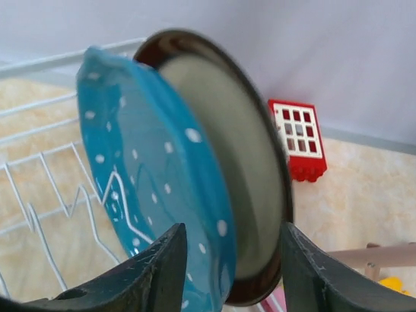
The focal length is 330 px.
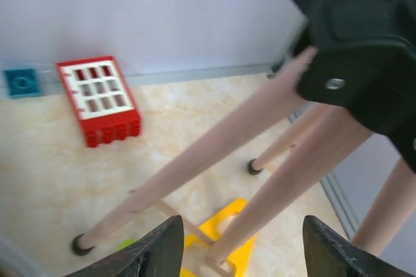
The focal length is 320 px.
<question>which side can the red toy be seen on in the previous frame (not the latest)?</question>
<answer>Right.</answer>
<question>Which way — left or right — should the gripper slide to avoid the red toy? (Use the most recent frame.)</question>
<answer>Right.</answer>
